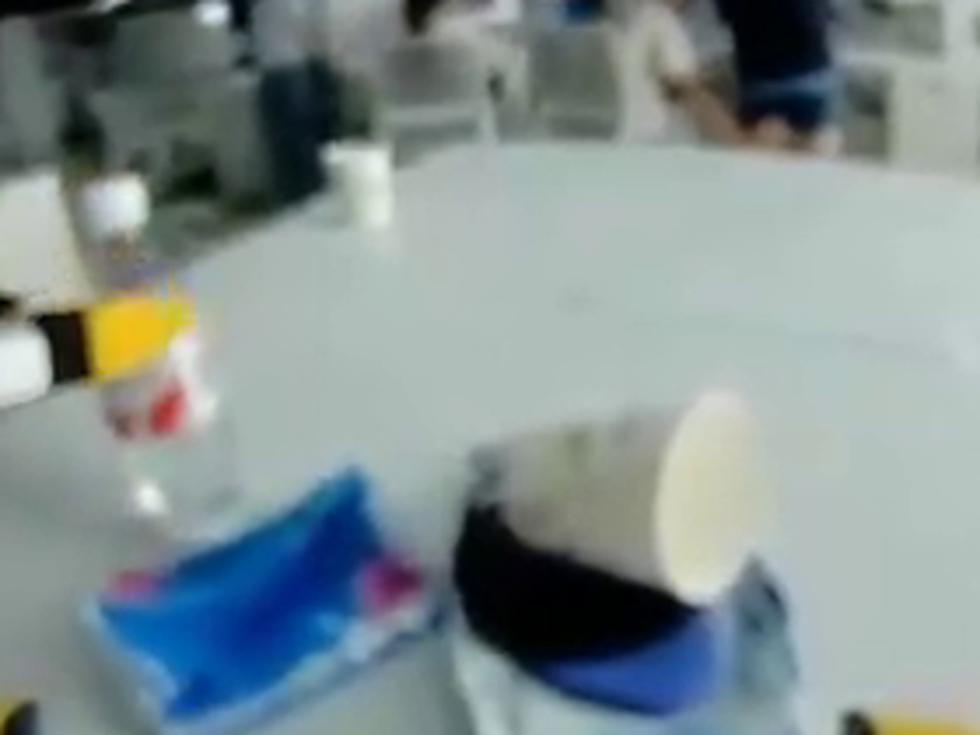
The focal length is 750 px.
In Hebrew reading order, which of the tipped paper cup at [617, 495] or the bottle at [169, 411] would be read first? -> the tipped paper cup
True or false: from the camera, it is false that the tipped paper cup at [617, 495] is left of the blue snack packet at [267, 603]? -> true
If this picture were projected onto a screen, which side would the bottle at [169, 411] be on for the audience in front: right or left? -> left
